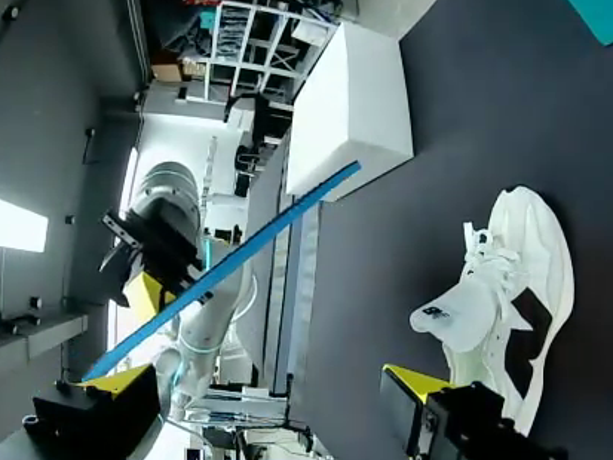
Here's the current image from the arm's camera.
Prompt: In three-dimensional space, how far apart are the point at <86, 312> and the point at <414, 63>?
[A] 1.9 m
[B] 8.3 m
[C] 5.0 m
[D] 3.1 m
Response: [C] 5.0 m

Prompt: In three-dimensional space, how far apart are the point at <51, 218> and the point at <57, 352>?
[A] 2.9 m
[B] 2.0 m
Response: [B] 2.0 m

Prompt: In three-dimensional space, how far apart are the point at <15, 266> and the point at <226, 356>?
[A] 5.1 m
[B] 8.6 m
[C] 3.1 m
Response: [C] 3.1 m

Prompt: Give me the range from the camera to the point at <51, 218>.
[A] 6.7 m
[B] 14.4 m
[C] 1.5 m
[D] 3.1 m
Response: [D] 3.1 m

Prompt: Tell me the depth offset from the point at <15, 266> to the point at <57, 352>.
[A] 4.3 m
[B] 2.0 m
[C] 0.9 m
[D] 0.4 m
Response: [C] 0.9 m

